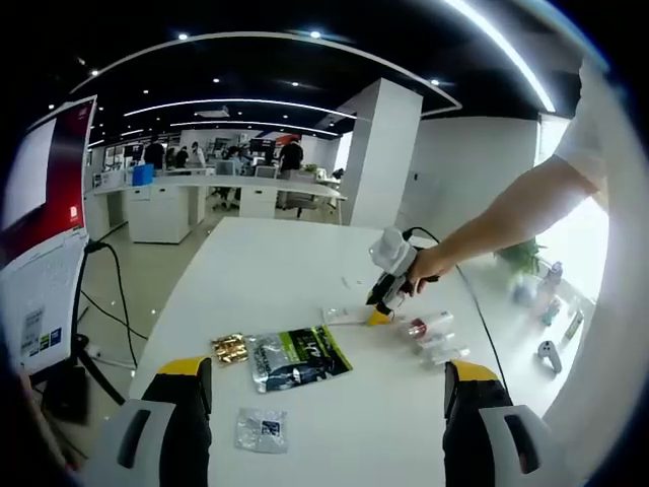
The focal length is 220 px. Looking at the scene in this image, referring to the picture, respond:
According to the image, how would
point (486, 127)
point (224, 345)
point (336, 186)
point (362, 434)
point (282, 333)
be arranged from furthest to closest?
point (336, 186)
point (486, 127)
point (282, 333)
point (224, 345)
point (362, 434)

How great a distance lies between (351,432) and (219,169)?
444.1 cm

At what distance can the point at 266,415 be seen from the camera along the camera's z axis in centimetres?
22.8

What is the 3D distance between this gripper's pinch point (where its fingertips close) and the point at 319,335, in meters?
0.283

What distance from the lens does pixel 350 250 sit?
0.839m

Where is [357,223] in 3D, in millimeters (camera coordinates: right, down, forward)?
(365, -568, 2927)

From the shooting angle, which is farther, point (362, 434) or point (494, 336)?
point (494, 336)

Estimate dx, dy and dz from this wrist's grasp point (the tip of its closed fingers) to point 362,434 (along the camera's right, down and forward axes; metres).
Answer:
(0.045, 0.181, 0.099)

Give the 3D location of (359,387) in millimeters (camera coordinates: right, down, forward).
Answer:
(45, 194, 300)

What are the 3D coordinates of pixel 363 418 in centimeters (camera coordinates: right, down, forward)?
(4.6, 22.1, 24.8)

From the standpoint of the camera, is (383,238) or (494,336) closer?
(383,238)

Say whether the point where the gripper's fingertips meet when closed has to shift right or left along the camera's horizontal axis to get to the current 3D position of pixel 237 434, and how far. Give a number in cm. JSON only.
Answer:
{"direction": "left", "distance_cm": 11.6}

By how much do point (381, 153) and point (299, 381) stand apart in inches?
112.36

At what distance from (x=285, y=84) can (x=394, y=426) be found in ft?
15.863

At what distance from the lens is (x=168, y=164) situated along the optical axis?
3.515 metres

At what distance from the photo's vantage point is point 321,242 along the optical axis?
846 millimetres

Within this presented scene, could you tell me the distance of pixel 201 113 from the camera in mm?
4010

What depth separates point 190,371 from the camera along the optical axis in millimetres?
77

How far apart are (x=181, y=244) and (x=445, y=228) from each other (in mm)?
3586

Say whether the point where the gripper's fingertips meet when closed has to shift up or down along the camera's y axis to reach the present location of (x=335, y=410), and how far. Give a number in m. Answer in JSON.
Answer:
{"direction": "down", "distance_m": 0.158}

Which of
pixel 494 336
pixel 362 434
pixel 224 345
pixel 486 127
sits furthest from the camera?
pixel 486 127

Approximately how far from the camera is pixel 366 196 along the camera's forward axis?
9.053ft

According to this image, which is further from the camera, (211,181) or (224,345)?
(211,181)

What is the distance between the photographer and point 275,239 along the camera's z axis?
0.793m

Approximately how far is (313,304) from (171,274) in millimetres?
1925

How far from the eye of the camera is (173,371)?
7.2 cm

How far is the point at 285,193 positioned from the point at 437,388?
3.286 meters
